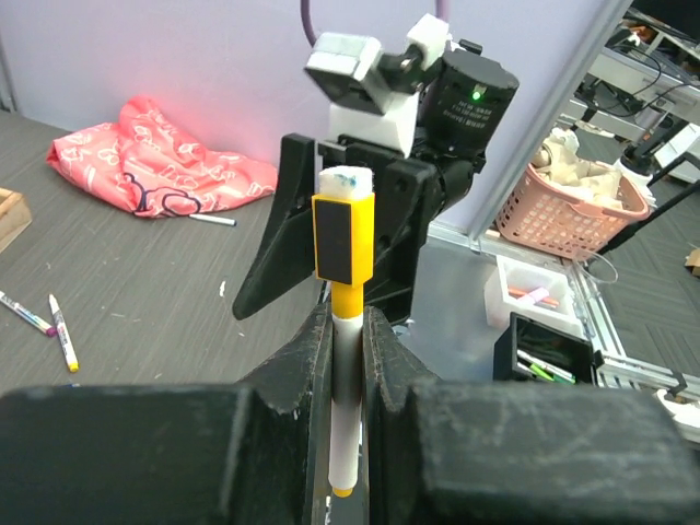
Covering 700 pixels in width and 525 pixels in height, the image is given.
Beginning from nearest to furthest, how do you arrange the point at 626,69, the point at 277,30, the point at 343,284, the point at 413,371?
1. the point at 413,371
2. the point at 343,284
3. the point at 277,30
4. the point at 626,69

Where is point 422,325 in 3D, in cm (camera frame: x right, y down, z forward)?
(12.4, 10.6, 73.7)

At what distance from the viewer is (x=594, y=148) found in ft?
4.306

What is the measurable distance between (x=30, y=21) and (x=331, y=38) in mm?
844

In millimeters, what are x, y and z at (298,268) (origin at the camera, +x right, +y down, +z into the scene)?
(-36, 3, 293)

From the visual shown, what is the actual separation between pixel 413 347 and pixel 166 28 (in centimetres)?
70.6

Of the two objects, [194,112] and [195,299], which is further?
[194,112]

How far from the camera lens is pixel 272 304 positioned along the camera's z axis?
26.82 inches

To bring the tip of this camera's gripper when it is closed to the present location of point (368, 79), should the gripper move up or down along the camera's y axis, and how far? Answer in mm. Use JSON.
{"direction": "up", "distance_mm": 114}

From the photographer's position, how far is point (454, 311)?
2.571ft

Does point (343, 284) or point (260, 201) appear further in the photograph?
point (260, 201)

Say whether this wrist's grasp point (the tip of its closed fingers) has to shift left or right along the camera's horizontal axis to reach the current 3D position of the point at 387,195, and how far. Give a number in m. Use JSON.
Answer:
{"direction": "right", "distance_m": 0.023}

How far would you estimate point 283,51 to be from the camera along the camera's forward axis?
0.761 meters

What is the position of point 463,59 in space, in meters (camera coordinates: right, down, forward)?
(0.075, -0.137, 0.285)

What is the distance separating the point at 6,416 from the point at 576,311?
96.8 centimetres

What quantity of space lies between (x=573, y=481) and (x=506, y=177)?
89.2 cm

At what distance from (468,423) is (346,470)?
127 mm

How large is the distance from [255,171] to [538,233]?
629 mm

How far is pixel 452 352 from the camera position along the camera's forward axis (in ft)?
2.336

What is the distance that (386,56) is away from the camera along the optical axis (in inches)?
8.88

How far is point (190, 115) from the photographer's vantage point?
2.823 feet

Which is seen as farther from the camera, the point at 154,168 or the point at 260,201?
the point at 260,201

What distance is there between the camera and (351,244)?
0.361ft

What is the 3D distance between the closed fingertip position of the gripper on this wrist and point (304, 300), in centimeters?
56.3

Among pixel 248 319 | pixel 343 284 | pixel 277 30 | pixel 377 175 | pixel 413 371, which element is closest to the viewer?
pixel 413 371

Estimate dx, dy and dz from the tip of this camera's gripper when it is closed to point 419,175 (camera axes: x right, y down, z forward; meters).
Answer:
(0.039, -0.064, 0.078)

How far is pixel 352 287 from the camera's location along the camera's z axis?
0.383 feet
